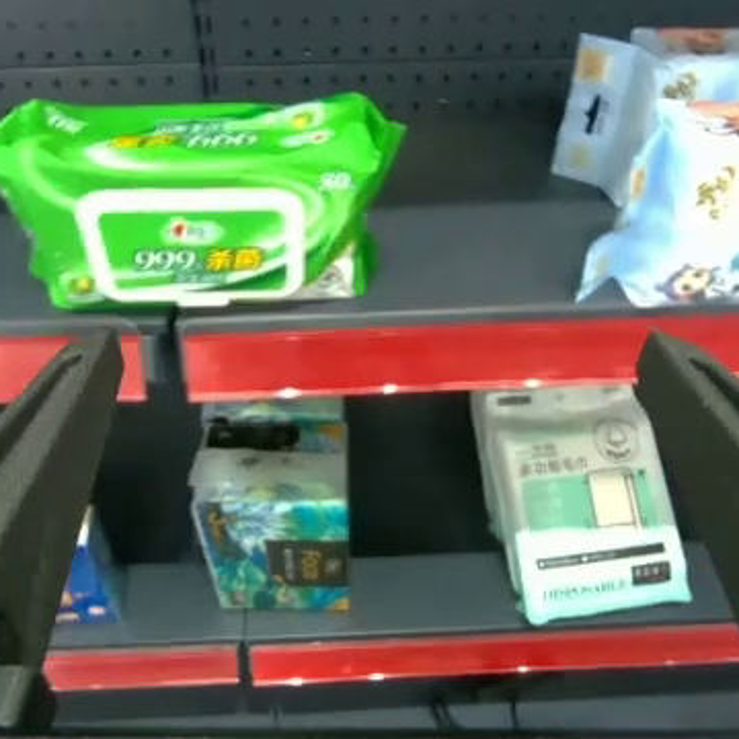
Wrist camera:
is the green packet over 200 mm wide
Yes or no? No
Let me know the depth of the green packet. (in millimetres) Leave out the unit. 342
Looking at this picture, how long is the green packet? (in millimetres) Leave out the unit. 189
